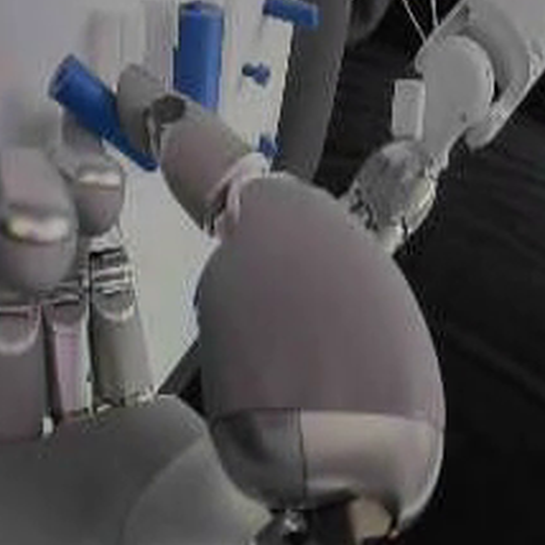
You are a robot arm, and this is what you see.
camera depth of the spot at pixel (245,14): 9 in.
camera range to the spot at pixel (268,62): 12 in.
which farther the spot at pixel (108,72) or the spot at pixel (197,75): The spot at pixel (197,75).
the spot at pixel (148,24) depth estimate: 6 in.
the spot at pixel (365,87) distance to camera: 73 in.
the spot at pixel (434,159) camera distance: 15 in.
